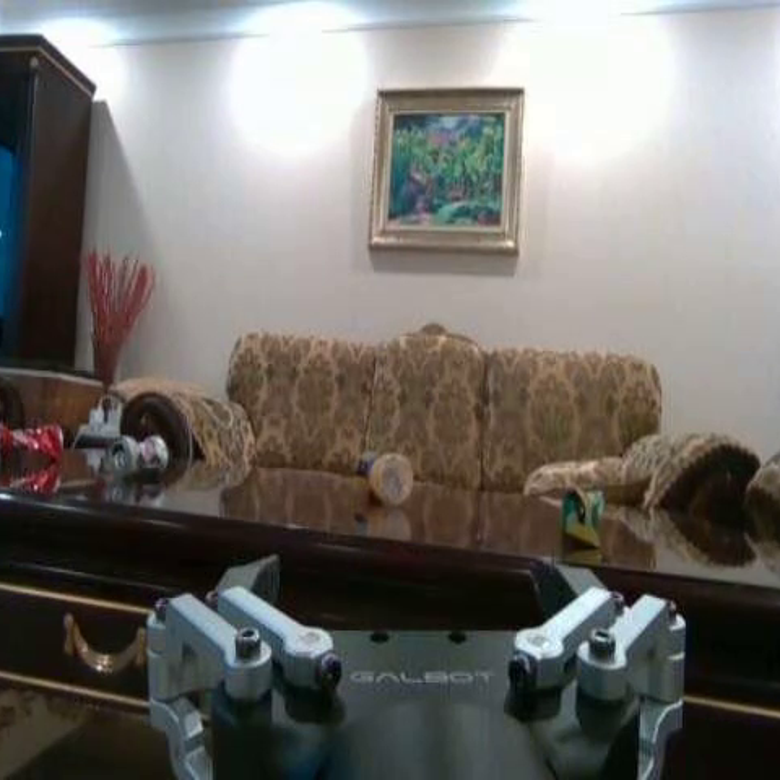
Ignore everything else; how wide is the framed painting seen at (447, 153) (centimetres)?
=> 75.3 centimetres
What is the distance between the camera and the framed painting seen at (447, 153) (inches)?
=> 107.3 inches
